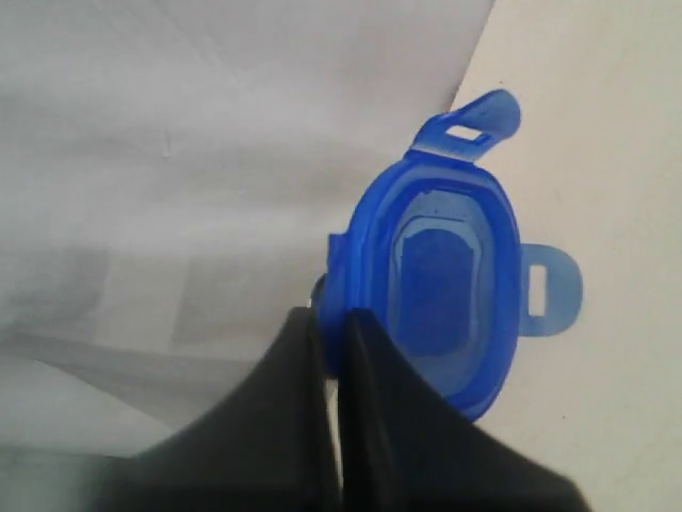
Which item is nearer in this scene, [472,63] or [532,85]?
[532,85]

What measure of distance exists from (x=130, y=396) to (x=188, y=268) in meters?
0.165

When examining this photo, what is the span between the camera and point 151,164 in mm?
479

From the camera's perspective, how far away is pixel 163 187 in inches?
19.31

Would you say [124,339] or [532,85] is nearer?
[532,85]

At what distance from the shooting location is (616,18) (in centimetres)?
38.3

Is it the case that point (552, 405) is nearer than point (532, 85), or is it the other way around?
point (552, 405)

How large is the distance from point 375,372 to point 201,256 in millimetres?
465

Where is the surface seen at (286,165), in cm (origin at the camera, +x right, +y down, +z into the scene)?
(-5.2, -6.6, 51.8)

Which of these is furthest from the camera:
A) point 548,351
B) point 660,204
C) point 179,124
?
point 179,124

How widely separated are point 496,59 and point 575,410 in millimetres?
319

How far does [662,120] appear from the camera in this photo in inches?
13.37

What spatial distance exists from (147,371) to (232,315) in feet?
0.353

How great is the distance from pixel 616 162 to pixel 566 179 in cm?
4.3

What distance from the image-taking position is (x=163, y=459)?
0.195 feet

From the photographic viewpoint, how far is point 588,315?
369mm

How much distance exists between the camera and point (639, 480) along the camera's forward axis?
318 millimetres

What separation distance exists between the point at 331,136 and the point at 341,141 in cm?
1.2

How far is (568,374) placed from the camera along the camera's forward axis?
37.8 centimetres

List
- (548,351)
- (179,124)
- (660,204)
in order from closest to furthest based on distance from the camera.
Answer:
(660,204), (548,351), (179,124)

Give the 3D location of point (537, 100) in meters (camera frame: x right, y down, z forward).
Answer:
(0.168, -0.111, 0.446)

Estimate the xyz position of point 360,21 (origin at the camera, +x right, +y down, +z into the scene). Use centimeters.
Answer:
(2.0, -19.2, 48.3)

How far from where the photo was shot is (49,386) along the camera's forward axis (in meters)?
0.540
